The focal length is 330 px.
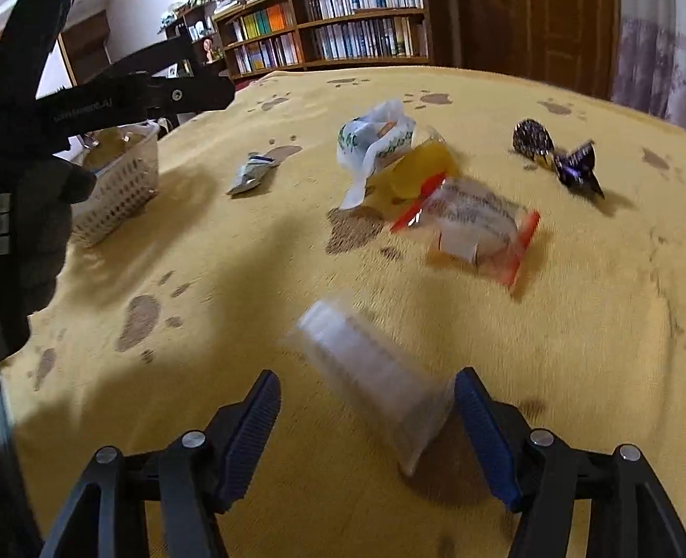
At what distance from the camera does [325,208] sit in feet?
0.719

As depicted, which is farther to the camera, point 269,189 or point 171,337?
point 269,189

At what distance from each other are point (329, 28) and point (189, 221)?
178.8 cm

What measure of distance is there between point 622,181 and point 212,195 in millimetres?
353

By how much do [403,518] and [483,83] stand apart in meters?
0.469

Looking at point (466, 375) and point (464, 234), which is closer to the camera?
point (466, 375)

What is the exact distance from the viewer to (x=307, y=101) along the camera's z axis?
38.2cm

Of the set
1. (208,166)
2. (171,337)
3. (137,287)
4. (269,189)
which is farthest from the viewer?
(208,166)

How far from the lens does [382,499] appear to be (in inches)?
3.91

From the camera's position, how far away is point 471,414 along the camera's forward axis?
3.62 inches

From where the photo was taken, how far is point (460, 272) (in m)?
0.159

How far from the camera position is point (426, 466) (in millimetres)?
104

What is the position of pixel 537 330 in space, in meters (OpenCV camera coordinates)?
(0.088, 0.023, 0.128)

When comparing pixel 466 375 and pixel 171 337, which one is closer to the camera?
pixel 466 375

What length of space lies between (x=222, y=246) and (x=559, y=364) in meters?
0.214

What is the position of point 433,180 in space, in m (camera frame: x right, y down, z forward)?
(0.051, -0.057, 0.176)

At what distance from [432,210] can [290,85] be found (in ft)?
1.368

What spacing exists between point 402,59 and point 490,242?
159.7 centimetres

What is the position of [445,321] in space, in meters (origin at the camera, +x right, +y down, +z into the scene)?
(0.047, 0.020, 0.143)

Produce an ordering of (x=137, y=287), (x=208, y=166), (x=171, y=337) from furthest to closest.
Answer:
(x=208, y=166)
(x=137, y=287)
(x=171, y=337)

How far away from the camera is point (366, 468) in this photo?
0.109 metres

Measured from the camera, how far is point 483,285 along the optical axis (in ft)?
0.493

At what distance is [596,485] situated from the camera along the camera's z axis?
0.167 feet
